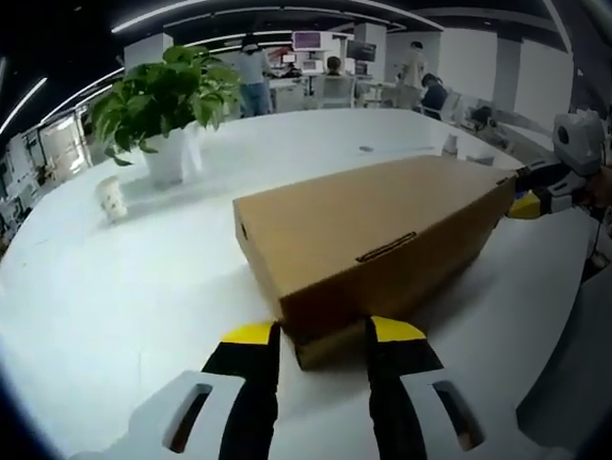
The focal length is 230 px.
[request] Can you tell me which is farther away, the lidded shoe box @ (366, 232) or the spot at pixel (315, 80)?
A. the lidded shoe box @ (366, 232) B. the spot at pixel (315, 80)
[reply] B
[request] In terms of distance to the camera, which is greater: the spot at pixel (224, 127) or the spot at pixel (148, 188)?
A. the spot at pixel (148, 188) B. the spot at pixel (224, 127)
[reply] B
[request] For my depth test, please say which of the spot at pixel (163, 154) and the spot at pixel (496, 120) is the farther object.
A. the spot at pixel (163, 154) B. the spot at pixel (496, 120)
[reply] B
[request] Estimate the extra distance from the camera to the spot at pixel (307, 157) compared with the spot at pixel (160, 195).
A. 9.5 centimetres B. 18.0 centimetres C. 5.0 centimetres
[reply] A
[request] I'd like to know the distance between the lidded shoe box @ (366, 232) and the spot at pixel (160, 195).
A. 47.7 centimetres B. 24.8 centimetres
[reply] A
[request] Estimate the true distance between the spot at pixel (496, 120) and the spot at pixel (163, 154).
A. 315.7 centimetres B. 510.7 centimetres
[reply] B
